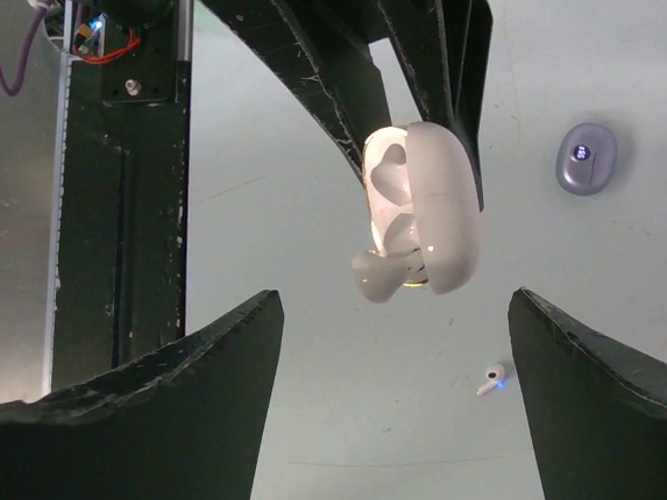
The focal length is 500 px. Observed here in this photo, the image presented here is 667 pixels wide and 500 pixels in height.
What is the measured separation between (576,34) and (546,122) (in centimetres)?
9.0

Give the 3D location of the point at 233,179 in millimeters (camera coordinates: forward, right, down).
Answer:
(484, -92, -66)

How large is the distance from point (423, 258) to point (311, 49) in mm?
73

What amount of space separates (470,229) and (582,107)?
36.3 cm

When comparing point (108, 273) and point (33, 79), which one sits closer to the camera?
point (108, 273)

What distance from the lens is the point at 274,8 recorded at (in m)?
0.146

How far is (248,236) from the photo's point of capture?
476 mm

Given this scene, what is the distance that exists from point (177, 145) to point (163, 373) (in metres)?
0.440

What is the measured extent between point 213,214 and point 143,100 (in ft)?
0.424

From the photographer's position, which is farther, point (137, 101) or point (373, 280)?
point (137, 101)

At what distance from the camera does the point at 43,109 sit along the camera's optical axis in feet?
1.725

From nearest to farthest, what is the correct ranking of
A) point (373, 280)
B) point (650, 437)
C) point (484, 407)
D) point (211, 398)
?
point (650, 437)
point (211, 398)
point (373, 280)
point (484, 407)

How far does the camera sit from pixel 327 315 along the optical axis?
0.455 meters

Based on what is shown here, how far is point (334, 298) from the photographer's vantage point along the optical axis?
1.495 feet

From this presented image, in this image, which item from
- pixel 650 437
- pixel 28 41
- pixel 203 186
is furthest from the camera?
pixel 28 41

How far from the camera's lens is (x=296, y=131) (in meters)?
0.477

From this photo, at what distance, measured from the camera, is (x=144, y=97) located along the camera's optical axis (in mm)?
498

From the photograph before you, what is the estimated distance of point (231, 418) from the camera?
0.106m

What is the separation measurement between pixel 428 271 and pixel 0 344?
50.2cm

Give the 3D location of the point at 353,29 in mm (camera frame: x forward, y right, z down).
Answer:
(190, 8, -84)

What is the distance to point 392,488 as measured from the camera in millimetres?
431

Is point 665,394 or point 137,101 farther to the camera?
point 137,101

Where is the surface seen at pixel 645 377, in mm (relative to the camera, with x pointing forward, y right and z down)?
(77, 52, 21)
